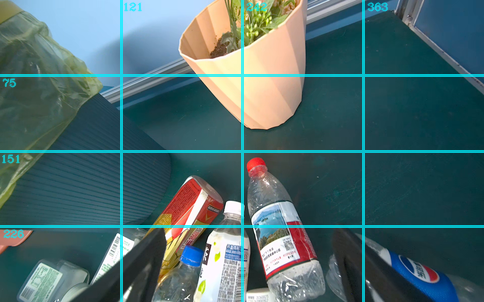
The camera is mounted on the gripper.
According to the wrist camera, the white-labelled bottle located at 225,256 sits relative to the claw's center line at 12.1 centimetres down.
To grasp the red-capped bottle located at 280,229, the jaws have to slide right.
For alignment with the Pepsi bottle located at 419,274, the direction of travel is right.
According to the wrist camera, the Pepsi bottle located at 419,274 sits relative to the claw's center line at 7.6 centimetres down.
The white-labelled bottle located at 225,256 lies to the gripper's left.
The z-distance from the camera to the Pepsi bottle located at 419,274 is 14.7 centimetres.
